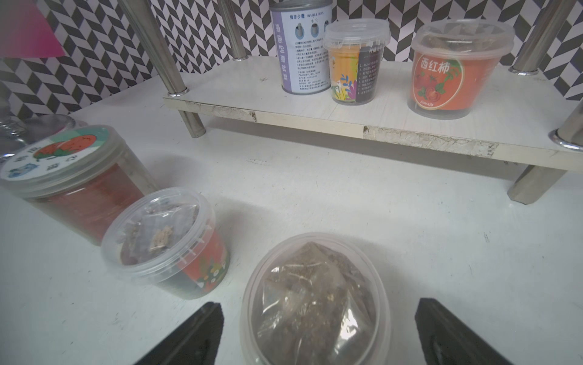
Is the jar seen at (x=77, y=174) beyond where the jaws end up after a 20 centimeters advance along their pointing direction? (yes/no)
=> No.
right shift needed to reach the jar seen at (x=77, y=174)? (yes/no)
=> No.
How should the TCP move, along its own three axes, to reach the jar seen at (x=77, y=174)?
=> 18.9 centimeters left, 2.6 centimeters up, 8.7 centimeters forward.
